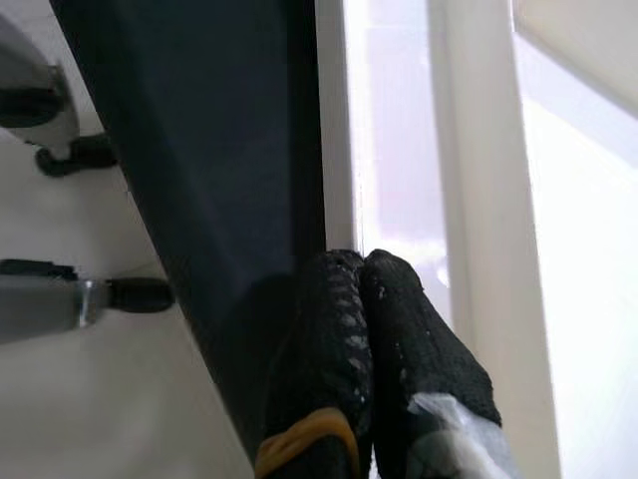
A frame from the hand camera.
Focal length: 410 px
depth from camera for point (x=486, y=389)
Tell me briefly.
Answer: 6.0 cm.
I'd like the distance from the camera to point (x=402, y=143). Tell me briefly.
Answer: About 16.3 cm.
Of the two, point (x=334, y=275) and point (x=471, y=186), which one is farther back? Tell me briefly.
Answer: The farther one is point (x=471, y=186).
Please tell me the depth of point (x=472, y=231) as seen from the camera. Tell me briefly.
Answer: That's 16.5 cm.
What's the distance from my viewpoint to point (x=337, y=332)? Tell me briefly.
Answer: The camera is 6.1 cm from point (x=337, y=332).
